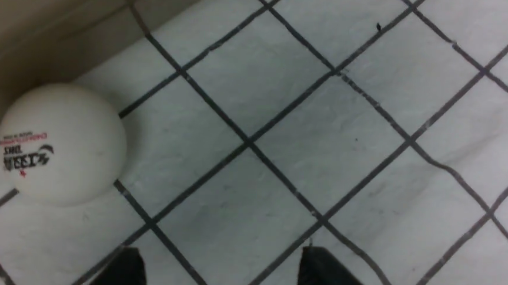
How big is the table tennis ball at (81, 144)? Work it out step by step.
Actual size ≈ 3.8 cm
Edge pixels: (0, 144), (126, 144)
Apparent size = 126 − 0 = 126 px
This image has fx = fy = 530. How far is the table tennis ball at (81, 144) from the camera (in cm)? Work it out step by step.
Distance = focal length × actual size ÷ apparent size = 530 × 3.8 ÷ 126 = 16.0 cm
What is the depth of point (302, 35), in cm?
21.9
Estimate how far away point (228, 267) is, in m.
0.182
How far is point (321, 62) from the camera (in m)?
0.215
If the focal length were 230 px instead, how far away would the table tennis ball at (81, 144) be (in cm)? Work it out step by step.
Distance = focal length × actual size ÷ apparent size = 230 × 3.8 ÷ 126 = 6.9 cm
